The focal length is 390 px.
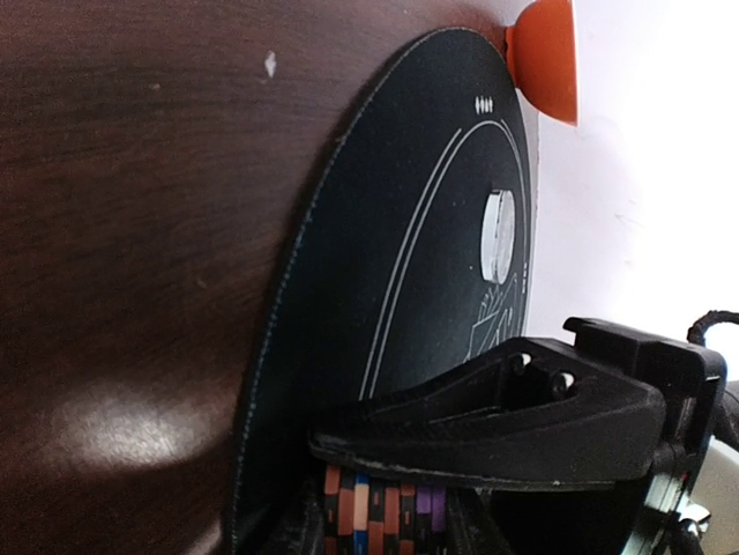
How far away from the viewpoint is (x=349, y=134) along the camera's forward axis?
0.090 meters

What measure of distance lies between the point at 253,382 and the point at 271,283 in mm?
20

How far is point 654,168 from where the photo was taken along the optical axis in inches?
18.35

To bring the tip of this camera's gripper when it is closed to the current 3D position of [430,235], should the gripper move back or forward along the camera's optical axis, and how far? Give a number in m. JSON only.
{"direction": "forward", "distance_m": 0.054}

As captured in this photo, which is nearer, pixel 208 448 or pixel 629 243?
pixel 208 448

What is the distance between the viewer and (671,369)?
3.04 inches

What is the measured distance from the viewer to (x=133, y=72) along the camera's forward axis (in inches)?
1.68

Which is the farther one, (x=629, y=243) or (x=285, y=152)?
(x=629, y=243)

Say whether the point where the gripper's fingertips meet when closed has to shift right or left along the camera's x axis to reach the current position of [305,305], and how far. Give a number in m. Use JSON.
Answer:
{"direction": "left", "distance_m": 0.018}

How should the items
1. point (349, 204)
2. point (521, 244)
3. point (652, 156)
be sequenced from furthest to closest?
point (652, 156)
point (521, 244)
point (349, 204)

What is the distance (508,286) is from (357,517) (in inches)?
11.77

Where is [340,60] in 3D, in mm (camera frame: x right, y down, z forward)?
(-10, -57, 85)

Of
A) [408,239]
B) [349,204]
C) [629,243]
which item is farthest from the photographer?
[629,243]

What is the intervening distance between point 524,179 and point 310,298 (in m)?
0.346

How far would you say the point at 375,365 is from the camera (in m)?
0.121

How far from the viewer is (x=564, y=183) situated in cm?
53.8

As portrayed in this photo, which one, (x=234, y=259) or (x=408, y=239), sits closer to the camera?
(x=234, y=259)

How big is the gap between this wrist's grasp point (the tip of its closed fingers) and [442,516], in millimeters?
24

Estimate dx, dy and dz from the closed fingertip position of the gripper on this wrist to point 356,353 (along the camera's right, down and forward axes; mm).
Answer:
(-8, -34, 15)

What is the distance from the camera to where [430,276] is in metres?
0.153

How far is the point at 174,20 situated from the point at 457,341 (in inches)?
7.43

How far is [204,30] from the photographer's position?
51 mm

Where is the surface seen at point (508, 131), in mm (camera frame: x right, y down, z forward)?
(98, -120, 269)

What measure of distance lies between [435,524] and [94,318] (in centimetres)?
7.5

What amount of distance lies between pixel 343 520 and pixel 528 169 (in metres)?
0.400

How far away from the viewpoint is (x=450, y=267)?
176 mm

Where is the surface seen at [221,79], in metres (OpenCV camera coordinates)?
(-0.028, -0.036, 0.057)
